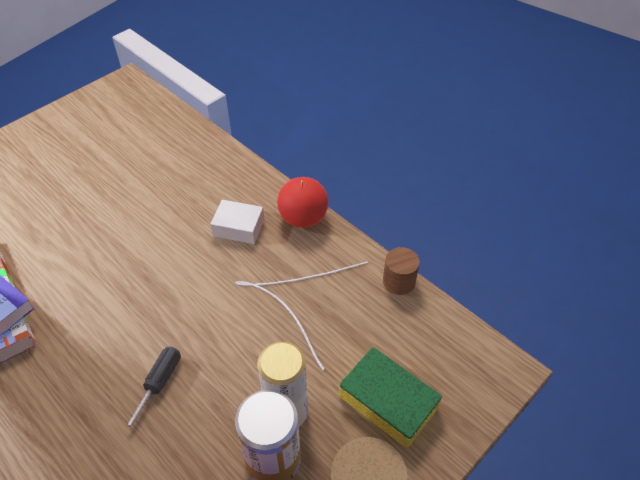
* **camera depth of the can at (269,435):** 63.5 cm
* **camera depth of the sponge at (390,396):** 75.3 cm
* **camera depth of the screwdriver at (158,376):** 78.5 cm
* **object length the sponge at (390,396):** 11.0 cm
